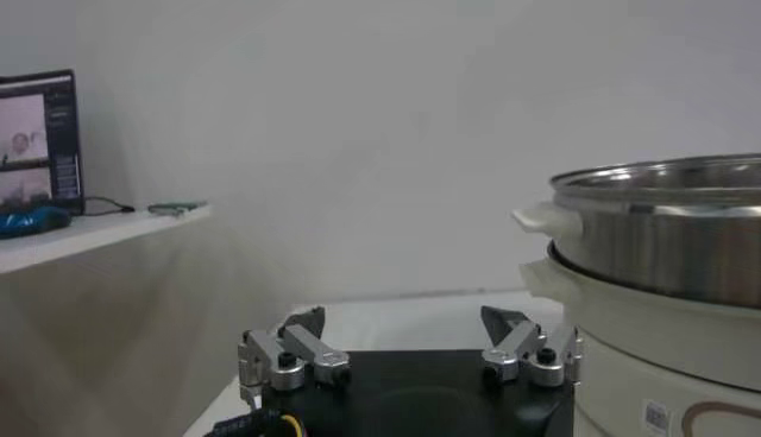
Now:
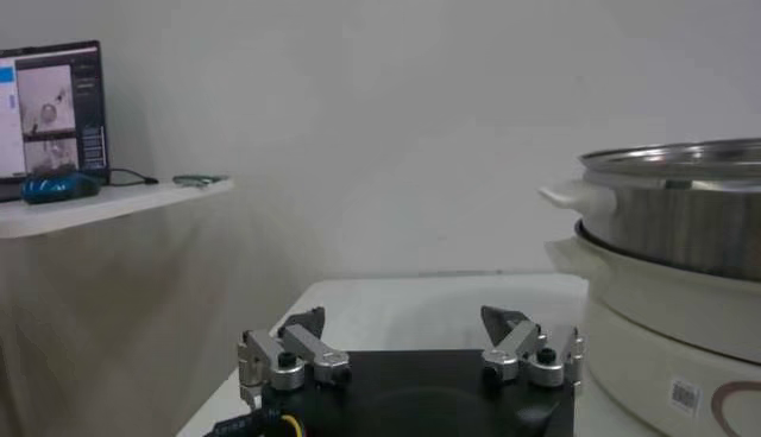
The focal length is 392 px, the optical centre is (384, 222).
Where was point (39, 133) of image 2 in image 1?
[10, 163]
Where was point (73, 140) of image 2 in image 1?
[46, 170]
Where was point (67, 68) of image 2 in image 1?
[40, 97]
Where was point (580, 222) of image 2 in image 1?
[552, 244]
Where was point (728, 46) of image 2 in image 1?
[688, 67]
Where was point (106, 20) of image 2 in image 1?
[81, 49]
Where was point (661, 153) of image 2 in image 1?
[630, 172]
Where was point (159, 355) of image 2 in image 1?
[139, 387]
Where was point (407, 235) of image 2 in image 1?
[388, 256]
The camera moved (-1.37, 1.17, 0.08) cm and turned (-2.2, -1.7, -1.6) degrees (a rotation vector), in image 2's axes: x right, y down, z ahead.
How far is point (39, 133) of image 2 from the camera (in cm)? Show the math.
Match in image 1: (10, 163)
Lens distortion: small
Without the rotation = (10, 163) rotated by (2.2, 1.7, 1.6) degrees = (31, 139)
Parallax in x = 31 - 39 = -8 px, too small to triangulate
Depth ≈ 69.2 cm
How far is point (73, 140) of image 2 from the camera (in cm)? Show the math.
Match in image 1: (46, 170)
Lens distortion: small
Without the rotation = (46, 170) rotated by (2.2, 1.7, 1.6) degrees = (66, 147)
Parallax in x = 66 - 73 = -7 px, too small to triangulate
Depth ≈ 68.2 cm
